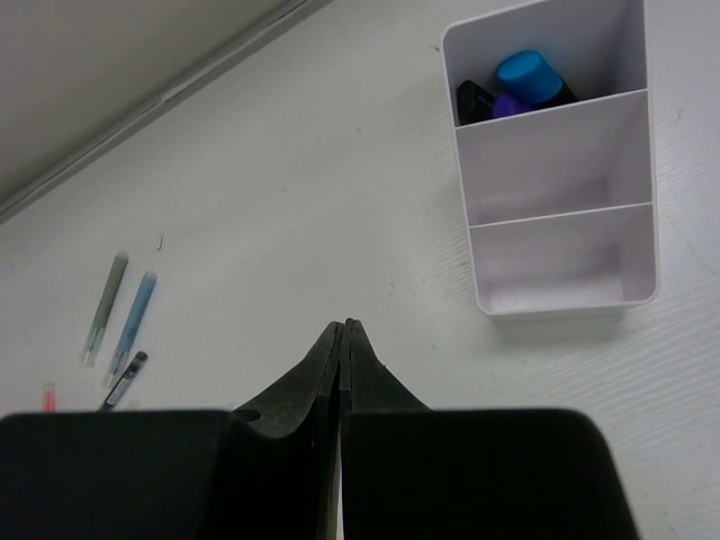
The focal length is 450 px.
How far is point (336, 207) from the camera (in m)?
0.39
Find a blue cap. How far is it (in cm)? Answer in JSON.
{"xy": [529, 78], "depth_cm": 24.3}
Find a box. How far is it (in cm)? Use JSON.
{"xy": [558, 180], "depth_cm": 30.2}
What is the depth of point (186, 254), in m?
0.44
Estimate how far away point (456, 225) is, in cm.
34.8
